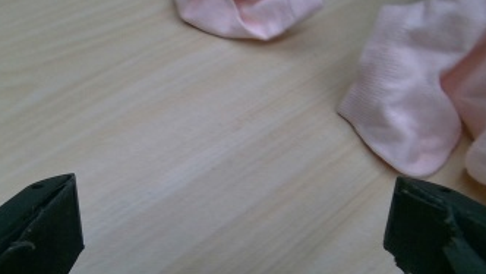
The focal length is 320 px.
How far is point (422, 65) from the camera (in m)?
0.172
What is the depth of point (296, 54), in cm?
21.1
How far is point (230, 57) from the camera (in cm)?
20.6
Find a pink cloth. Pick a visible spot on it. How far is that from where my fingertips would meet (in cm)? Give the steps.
Where the fingertips would meet: pixel (230, 191), depth ≈ 11.4 cm
Pink cloth: pixel (256, 16), depth ≈ 20.6 cm
Ahead = object depth - fingertip depth = 20.6 - 11.4 = 9.2 cm
Right of the fingertips ≈ 2.5 cm
Down from the fingertips ≈ -10.7 cm
Total distance = √(ahead² + right² + down²) = √(9.2² + 2.5² + (-10.7)²) = 14.3 cm
